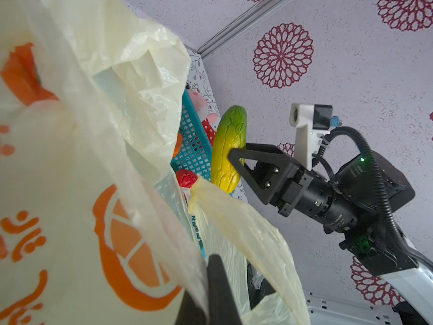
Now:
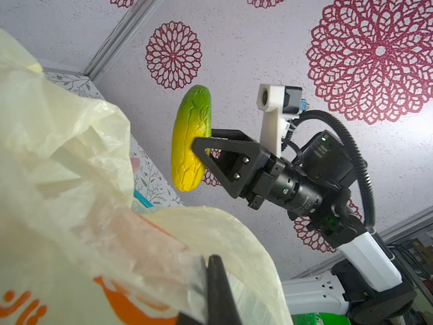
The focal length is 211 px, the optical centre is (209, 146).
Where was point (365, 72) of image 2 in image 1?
out of view
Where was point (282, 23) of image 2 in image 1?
[416, 51]
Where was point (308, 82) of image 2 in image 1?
[428, 123]
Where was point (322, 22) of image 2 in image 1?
out of view
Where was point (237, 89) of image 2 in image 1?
[337, 106]
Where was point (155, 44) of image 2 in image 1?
[268, 41]
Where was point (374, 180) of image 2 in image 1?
out of view
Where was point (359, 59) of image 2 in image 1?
out of view
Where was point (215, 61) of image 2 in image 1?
[323, 72]
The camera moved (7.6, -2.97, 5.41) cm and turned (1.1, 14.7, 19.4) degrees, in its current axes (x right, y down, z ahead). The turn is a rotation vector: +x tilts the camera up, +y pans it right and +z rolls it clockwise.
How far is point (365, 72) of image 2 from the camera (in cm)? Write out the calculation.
Match in image 1: out of view, so can't triangulate
Depth by eye: about 60.3 cm
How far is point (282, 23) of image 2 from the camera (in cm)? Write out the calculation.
Match in image 1: (416, 51)
Lens distortion: small, but non-square pixels can throw off triangulation
Depth by eye: about 63.4 cm
